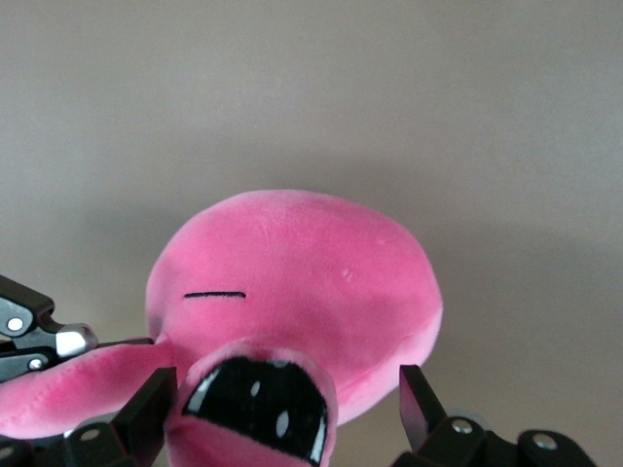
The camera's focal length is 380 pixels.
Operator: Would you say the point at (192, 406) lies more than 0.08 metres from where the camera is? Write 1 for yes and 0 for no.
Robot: 1
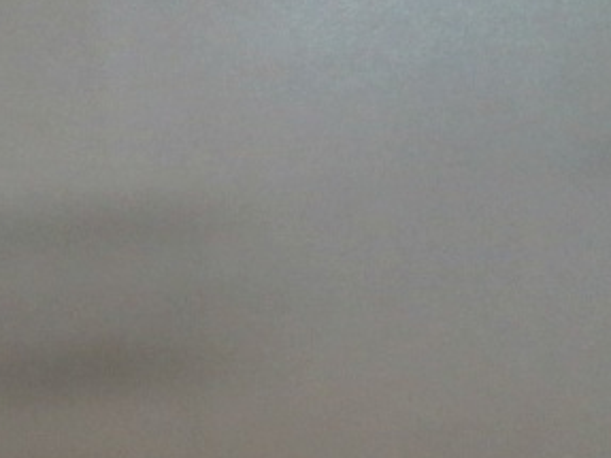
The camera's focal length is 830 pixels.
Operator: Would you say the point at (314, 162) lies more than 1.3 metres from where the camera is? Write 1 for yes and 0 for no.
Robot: 0
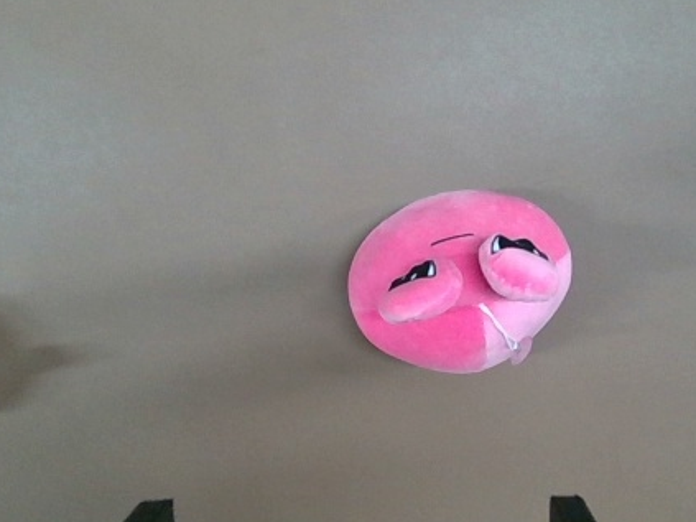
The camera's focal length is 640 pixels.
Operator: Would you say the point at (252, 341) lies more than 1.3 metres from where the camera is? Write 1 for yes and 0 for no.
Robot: 0
